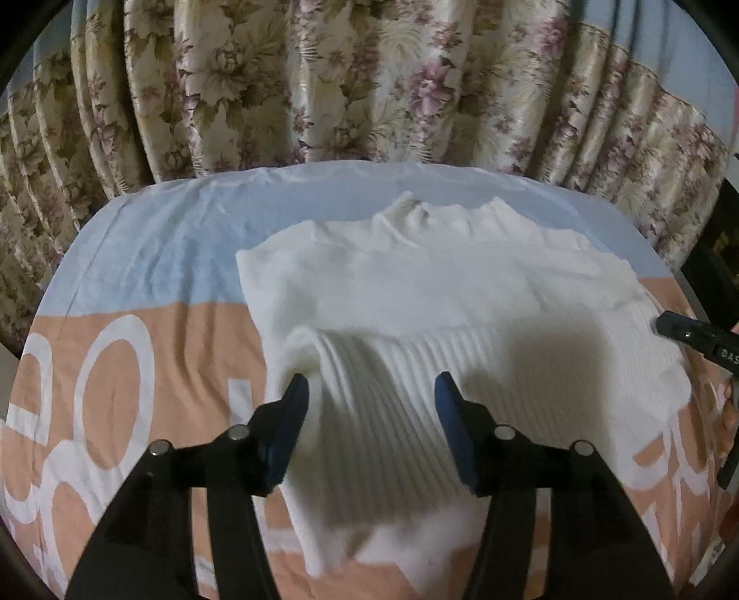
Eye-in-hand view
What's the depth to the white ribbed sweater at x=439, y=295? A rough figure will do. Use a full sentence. In this image, the depth of the white ribbed sweater at x=439, y=295 is roughly 212 mm.
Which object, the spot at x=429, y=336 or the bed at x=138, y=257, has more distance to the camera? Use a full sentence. Measured from the camera, the farther of the spot at x=429, y=336 and the bed at x=138, y=257 is the bed at x=138, y=257.
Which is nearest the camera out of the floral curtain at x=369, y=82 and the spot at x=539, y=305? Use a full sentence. Of the spot at x=539, y=305 and the floral curtain at x=369, y=82, the one nearer the lens is the spot at x=539, y=305.
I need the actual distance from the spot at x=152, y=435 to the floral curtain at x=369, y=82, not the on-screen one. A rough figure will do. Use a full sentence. distance from the spot at x=152, y=435 to the floral curtain at x=369, y=82 is roughly 647 mm
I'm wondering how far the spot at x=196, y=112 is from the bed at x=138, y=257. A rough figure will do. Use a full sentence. The estimated distance from the spot at x=196, y=112 to the bed at x=138, y=257 is 313 mm.
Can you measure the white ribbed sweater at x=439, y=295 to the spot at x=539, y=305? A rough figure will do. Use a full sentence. A straight line from the white ribbed sweater at x=439, y=295 to the spot at x=539, y=305 would be 87 mm long.
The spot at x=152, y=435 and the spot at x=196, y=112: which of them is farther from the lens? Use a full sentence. Between the spot at x=152, y=435 and the spot at x=196, y=112, the one lying at greater depth is the spot at x=196, y=112.
